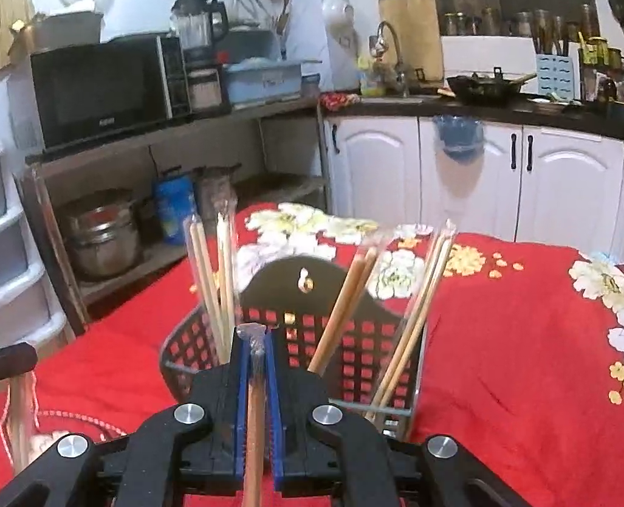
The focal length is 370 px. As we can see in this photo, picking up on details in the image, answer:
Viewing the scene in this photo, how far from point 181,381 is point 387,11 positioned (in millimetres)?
1978

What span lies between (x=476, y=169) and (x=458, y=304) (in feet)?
3.294

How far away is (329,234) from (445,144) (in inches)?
32.22

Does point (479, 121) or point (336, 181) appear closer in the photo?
point (479, 121)

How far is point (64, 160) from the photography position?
0.713 m

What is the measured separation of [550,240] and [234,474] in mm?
1458

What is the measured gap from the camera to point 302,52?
5.588 feet

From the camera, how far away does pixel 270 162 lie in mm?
1789

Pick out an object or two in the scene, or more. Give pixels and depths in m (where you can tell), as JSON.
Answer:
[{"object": "microwave", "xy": [102, 89], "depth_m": 0.778}, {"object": "basket", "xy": [321, 341]}]

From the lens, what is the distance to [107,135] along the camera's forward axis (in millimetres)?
827

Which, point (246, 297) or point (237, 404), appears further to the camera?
point (246, 297)

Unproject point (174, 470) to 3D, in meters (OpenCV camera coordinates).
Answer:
(-0.024, 0.041, 0.058)

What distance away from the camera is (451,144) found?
1.209 metres

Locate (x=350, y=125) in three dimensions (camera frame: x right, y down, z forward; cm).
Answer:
(17.2, -52.8, 149.1)

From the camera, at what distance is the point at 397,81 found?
1627 millimetres

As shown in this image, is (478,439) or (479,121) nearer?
(478,439)

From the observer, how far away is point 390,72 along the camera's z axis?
62.26 inches

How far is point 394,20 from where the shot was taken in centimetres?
161.4
